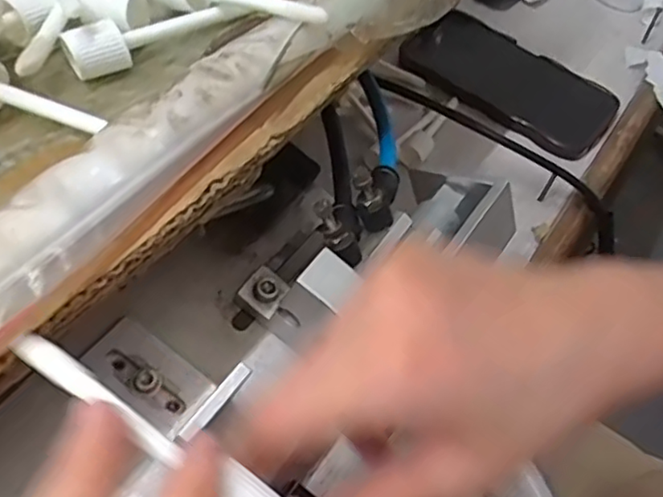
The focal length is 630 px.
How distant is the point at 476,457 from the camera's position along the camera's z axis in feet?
0.570

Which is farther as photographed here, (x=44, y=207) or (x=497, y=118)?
(x=497, y=118)

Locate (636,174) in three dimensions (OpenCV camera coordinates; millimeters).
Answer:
(770, -188, 1526)

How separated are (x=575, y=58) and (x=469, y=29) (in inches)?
3.53

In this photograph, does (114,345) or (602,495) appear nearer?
(114,345)

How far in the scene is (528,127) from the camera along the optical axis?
0.464 meters

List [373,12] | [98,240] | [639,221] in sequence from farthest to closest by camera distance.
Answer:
[639,221] > [373,12] > [98,240]

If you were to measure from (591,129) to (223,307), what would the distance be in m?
0.307

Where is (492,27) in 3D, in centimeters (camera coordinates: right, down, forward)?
(13.6, -18.4, 53.2)

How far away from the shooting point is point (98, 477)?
15.2 cm

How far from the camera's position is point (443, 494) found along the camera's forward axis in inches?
7.07

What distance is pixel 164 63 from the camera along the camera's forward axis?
282mm

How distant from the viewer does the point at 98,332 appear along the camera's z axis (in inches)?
11.46

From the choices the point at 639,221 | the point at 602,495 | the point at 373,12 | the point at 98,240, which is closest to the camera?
the point at 98,240

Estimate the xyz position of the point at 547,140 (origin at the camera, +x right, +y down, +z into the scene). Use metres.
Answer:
(0.160, -0.080, 0.456)

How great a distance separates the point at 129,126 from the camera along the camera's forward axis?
0.760 ft

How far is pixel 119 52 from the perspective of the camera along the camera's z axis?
27.0 cm

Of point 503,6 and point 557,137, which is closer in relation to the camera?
point 557,137

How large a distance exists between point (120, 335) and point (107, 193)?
0.315 ft

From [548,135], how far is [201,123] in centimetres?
30.2

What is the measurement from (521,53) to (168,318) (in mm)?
360

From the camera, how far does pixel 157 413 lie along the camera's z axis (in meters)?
0.284

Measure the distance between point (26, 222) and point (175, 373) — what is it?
0.106 meters
